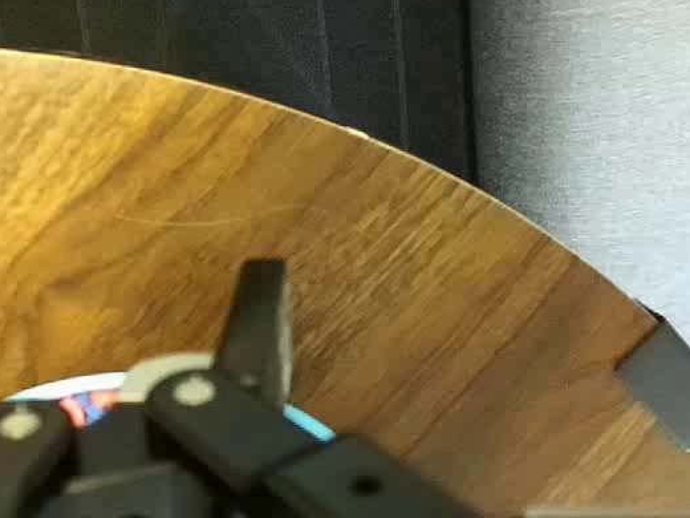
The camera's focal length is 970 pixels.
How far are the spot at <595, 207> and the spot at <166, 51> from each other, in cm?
Close to 50.1 centimeters.

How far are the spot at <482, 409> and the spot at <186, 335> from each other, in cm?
Close to 11.0 centimeters.

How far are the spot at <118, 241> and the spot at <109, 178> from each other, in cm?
Close to 2.0 centimeters.

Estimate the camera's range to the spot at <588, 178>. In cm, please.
That's 81.5 centimeters.

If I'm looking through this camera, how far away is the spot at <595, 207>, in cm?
It's roughly 82.0 centimeters from the lens.

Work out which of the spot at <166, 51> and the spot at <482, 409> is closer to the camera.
Looks like the spot at <482, 409>.

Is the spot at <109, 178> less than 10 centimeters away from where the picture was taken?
no

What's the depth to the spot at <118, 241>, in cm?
Maybe 31.0 centimeters.

